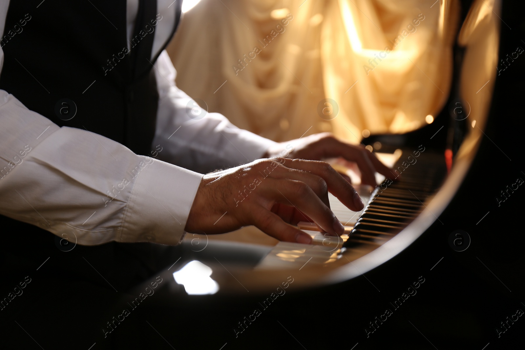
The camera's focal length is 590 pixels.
Looking at the shirt cuff at (160, 203), how wide is it?
A: 6 cm
B: 3 cm
C: 10 cm
C
